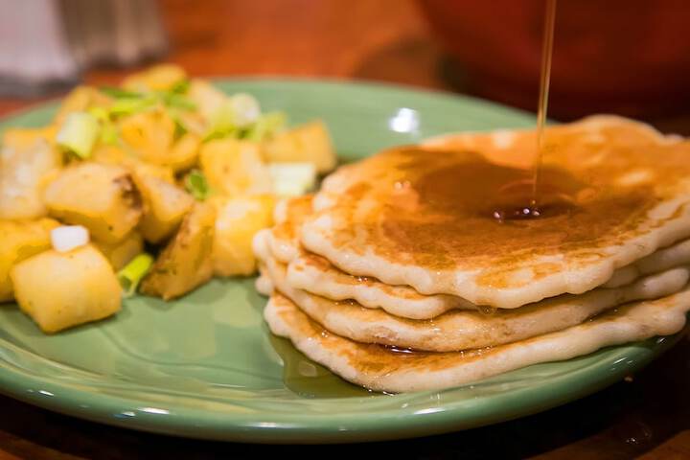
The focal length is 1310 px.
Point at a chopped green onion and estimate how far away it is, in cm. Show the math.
Location: (79, 134)
Edge pixels: (70, 152), (88, 113)
Size in pixels = sqrt((88 - 70)^2 + (152 - 113)^2) = 43 px
Physical size ≈ 1.1 cm
Distance from the camera = focal length * physical size / size in pixels = 1310 * 1.1 / 43 = 33.5 cm
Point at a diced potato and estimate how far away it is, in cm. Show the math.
Location: (66, 287)
Edge pixels: (14, 288), (119, 287)
Size in pixels = sqrt((119 - 14)^2 + (288 - 287)^2) = 105 px
Physical size ≈ 2.4 cm
Distance from the camera = focal length * physical size / size in pixels = 1310 * 2.4 / 105 = 29.9 cm
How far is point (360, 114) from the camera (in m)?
0.411
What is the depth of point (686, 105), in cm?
43.3
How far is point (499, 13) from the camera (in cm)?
40.6
